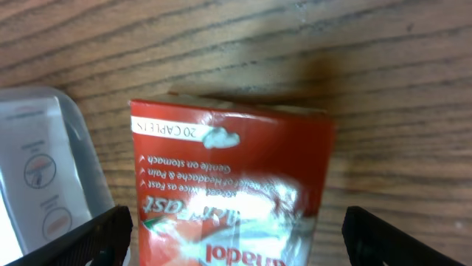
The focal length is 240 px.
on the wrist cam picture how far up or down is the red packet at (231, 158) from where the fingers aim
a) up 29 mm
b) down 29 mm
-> a
